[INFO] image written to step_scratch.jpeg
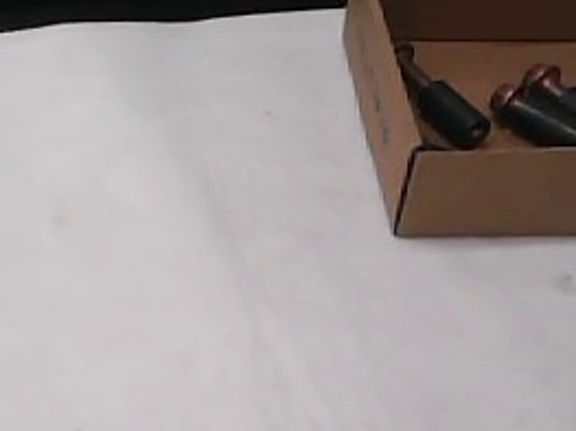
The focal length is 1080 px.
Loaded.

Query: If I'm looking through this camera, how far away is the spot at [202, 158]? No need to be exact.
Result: 484 millimetres
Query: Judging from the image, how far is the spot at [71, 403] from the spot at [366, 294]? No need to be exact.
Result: 126 millimetres
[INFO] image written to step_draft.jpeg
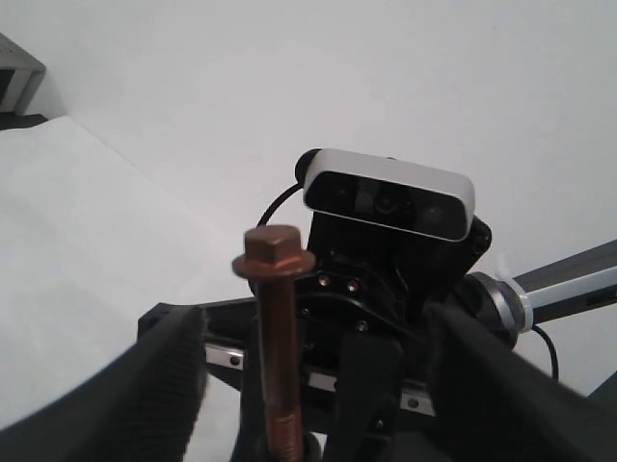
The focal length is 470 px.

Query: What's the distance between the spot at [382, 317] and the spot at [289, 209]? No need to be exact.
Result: 546 millimetres
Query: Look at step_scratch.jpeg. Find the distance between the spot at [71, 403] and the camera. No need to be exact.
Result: 378 millimetres
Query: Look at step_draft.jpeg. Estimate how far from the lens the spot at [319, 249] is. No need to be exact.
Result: 218 millimetres
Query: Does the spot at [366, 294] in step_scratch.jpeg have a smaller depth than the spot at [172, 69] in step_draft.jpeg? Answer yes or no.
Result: yes
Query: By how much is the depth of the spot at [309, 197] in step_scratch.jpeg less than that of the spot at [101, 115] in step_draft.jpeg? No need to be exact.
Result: 258 millimetres
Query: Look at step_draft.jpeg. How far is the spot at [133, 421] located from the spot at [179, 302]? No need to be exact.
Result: 490 millimetres
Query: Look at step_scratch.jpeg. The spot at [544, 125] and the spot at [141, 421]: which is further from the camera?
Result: the spot at [544, 125]
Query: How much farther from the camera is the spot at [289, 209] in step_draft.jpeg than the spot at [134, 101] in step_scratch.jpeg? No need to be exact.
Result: 218 millimetres
